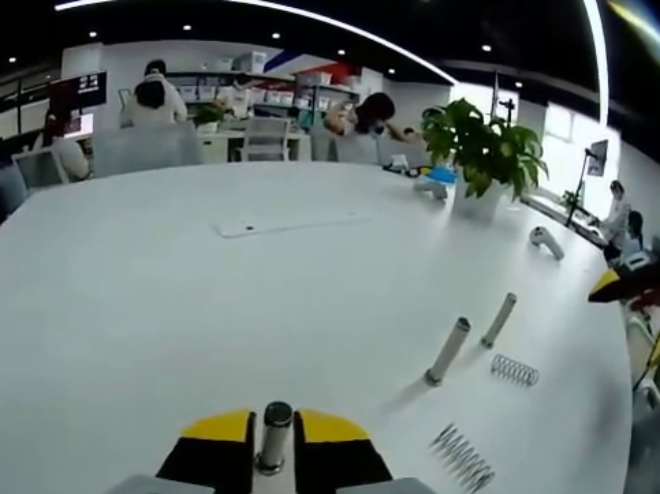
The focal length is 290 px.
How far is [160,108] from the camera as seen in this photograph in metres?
1.786

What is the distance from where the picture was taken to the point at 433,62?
4550 millimetres

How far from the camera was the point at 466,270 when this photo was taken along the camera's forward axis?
414mm

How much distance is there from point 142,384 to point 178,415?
1.47 inches

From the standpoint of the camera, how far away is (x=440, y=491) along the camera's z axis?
117mm

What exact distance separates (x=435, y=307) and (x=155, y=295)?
11.54 inches

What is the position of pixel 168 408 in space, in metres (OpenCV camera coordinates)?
(-0.097, 0.100, 0.138)

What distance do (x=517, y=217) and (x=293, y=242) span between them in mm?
1049

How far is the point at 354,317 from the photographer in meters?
0.265

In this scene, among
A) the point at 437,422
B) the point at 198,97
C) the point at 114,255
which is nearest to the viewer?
the point at 437,422

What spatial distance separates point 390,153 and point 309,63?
512.8cm

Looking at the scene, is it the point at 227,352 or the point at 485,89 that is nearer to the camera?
the point at 227,352

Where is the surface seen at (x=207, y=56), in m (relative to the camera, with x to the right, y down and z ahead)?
(-2.020, -3.594, 4.125)

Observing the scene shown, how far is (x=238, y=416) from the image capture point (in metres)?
0.089

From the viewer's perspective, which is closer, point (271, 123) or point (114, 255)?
point (114, 255)

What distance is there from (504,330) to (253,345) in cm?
27.7

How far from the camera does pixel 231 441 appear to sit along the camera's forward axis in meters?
0.072

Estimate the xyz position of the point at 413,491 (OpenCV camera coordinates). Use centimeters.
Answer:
(2.4, 5.9, 5.1)

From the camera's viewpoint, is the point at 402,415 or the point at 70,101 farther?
the point at 70,101

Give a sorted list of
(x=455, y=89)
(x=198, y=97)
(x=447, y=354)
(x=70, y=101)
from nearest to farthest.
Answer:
(x=447, y=354) → (x=70, y=101) → (x=198, y=97) → (x=455, y=89)

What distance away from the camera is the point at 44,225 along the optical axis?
1.108 ft

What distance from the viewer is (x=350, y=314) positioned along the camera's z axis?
0.875 ft

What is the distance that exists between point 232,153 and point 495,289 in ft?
9.592
